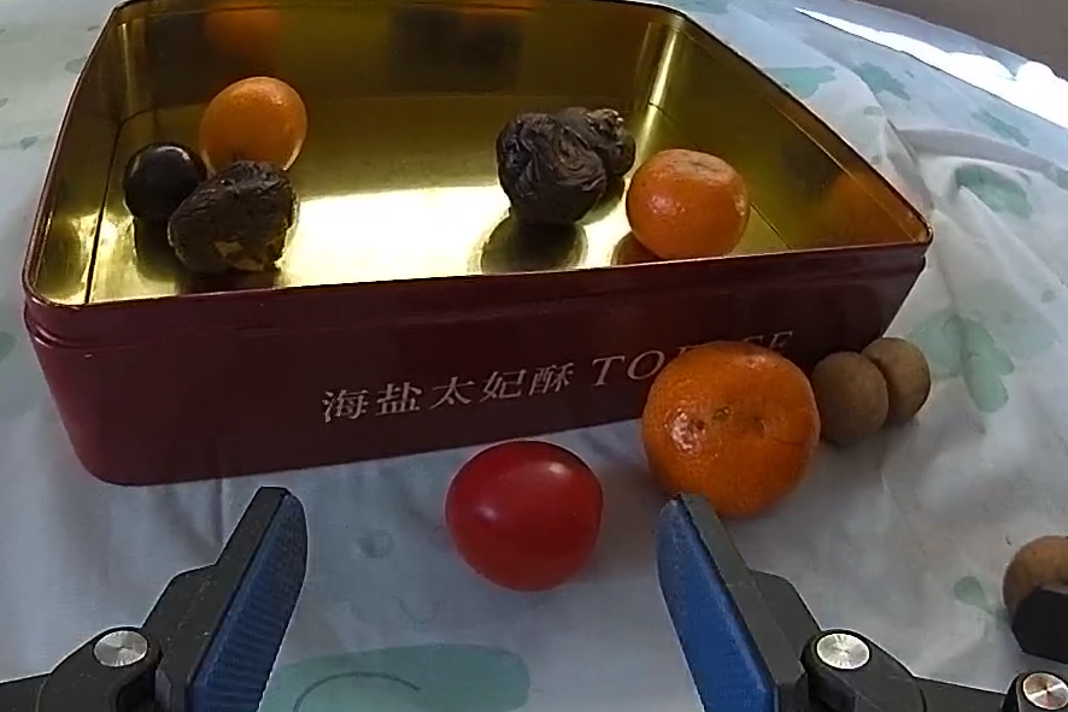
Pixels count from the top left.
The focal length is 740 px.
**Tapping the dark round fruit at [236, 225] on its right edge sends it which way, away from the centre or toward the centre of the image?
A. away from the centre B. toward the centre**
A

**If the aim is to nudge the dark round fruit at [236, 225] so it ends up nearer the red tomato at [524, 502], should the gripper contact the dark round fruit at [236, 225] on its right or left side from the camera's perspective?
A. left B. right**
A

